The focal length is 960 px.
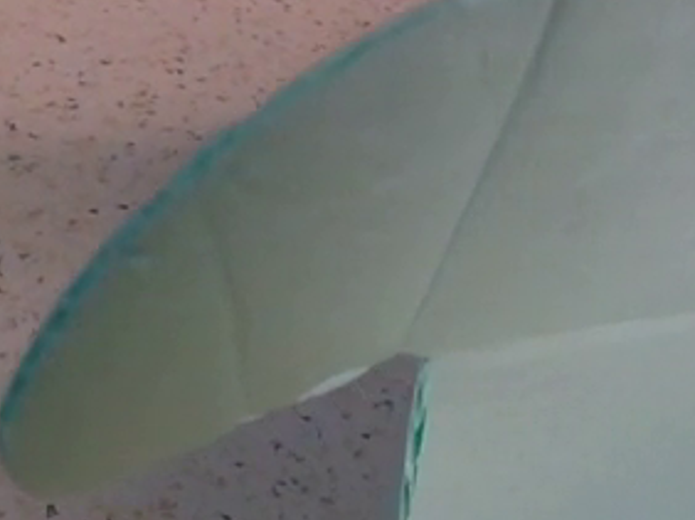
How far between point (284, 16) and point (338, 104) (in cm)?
32.0

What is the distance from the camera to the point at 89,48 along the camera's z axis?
0.33 metres

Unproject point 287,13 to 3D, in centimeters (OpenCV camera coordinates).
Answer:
(-2.2, -9.1, 36.6)

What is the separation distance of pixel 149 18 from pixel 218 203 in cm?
30.8

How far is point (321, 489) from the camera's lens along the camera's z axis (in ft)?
0.78

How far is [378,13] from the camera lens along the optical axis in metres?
0.38

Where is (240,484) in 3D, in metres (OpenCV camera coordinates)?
(-0.026, 0.056, 0.236)

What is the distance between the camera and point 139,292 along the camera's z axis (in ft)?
0.20

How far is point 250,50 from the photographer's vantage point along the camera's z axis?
1.136 feet

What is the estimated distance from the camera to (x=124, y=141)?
0.31 metres

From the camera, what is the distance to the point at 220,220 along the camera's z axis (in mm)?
59

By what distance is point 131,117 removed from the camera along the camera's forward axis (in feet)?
1.03

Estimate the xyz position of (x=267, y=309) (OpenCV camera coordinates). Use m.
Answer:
(-0.005, 0.003, 0.066)

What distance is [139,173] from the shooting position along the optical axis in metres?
0.30
